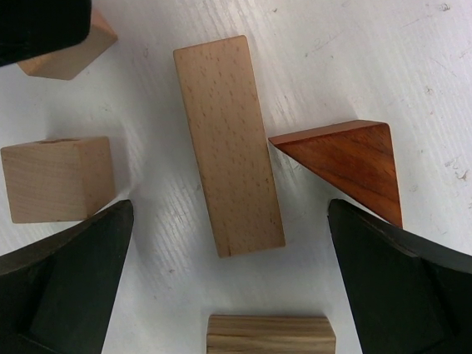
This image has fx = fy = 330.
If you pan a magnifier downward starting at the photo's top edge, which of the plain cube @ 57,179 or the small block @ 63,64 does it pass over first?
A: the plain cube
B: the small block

B

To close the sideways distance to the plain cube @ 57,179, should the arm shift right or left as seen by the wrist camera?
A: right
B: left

B

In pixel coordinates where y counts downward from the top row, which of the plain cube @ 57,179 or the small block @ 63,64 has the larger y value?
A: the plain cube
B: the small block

A

